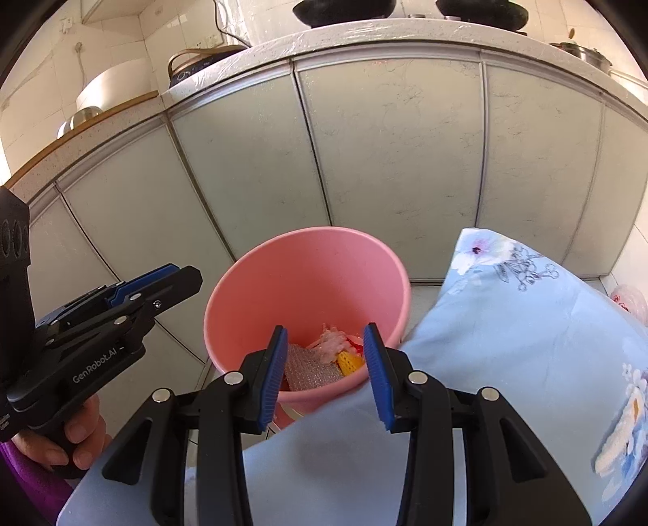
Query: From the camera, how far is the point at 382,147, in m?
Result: about 0.491 metres
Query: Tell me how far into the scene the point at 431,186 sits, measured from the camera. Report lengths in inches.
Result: about 20.8 inches
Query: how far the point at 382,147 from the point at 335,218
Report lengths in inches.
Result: about 9.1 inches
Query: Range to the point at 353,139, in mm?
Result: about 491 millimetres
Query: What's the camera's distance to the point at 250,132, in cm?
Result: about 51.4 centimetres
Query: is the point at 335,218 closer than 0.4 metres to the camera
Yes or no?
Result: no
